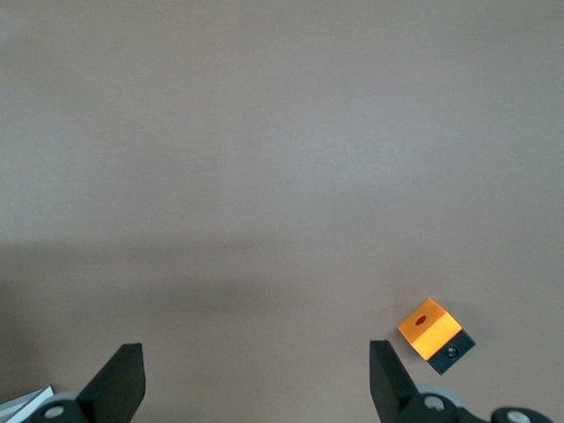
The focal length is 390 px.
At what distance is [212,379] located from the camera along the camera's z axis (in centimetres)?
64.0

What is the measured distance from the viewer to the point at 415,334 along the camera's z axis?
571mm

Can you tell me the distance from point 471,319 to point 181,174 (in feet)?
1.723

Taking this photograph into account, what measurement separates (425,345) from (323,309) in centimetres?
16.2

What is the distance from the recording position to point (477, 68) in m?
0.593

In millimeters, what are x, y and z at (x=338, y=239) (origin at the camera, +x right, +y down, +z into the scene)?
(90, 45, 618)

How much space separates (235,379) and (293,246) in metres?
0.243

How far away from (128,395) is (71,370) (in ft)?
2.043

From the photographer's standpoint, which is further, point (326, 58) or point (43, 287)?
point (43, 287)

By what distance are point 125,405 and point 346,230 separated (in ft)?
1.671

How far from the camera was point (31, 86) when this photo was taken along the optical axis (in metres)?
0.614

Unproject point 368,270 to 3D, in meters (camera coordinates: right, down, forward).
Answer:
(0.140, 0.095, 0.621)

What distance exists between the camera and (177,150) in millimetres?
615

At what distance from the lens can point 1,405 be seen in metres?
0.644

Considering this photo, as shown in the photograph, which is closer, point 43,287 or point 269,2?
point 269,2

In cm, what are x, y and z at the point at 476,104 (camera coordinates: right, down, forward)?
(30.5, -16.8, 59.7)

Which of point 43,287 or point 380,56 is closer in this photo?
point 380,56

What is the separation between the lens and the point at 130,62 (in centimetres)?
60.7

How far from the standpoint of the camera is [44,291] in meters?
0.637

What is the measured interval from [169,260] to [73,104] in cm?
29.5

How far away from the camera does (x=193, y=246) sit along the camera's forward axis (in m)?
0.626
